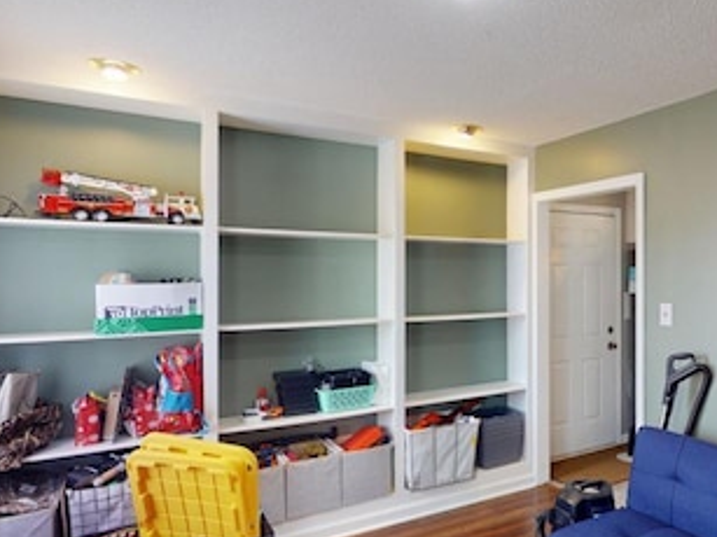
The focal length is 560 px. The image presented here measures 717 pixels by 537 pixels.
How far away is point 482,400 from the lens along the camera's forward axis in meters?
3.94

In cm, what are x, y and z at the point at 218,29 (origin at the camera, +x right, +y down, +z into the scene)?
(-48, -90, 229)

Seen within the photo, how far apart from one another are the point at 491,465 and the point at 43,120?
318 cm

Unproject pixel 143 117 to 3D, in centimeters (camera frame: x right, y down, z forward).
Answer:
(-105, -78, 327)

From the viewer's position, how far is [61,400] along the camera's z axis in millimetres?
3116

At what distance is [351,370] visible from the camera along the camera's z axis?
3532mm

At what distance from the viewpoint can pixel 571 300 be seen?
165 inches

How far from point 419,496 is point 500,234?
189 cm

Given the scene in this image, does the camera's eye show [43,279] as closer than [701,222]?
No

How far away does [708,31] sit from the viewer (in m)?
1.87

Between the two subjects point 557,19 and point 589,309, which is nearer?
point 557,19

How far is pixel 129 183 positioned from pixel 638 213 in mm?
2695

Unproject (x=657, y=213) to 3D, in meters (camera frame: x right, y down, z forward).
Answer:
(1.65, -0.30, 2.78)

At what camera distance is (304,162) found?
3586 mm

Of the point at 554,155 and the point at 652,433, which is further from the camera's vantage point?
the point at 554,155

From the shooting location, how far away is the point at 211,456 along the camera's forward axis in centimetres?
262

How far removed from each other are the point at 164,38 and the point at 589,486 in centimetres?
276

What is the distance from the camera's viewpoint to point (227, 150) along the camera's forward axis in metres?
3.42

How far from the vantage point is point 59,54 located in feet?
8.90

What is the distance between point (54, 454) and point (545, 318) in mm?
2834

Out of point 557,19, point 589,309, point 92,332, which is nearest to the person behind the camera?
point 557,19

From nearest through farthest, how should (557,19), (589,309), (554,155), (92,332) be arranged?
(557,19) → (92,332) → (554,155) → (589,309)

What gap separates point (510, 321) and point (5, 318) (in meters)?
2.87
